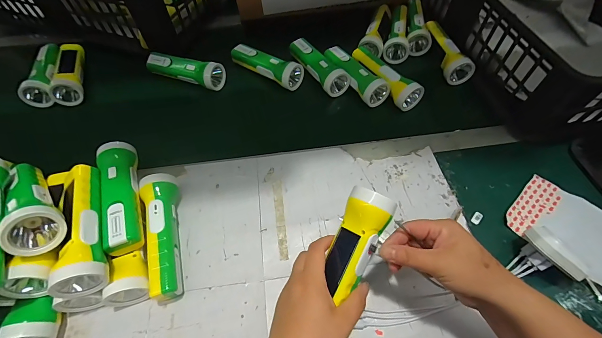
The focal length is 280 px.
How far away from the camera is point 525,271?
36.2 centimetres

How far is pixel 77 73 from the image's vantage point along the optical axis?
562 millimetres

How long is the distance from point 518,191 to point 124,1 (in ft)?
2.516

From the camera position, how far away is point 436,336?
336 millimetres

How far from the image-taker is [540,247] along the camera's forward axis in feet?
1.111

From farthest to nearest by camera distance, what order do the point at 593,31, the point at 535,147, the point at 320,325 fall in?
the point at 593,31
the point at 535,147
the point at 320,325

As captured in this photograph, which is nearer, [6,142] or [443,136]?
[443,136]

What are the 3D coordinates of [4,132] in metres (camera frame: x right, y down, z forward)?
(-0.709, -0.088, 0.675)

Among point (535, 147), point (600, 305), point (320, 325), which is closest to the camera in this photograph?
point (320, 325)

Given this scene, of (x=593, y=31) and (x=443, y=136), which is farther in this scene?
(x=593, y=31)

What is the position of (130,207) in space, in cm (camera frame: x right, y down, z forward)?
(-22.4, 5.1, 37.0)

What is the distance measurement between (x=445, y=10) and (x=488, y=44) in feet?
0.522

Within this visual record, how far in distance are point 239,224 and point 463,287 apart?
11.36 inches

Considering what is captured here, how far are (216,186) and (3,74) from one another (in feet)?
2.221

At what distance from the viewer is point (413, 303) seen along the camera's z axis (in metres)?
0.358

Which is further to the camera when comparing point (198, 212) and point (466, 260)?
point (198, 212)

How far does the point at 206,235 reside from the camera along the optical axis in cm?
41.0

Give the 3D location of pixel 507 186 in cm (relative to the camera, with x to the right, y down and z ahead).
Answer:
(32.2, 2.7, 44.0)

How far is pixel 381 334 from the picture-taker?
0.338 m

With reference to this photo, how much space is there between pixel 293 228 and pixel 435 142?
0.288 metres

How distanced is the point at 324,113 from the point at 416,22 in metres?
0.302

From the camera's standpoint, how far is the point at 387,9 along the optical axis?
675mm

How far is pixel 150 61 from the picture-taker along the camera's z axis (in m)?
0.579
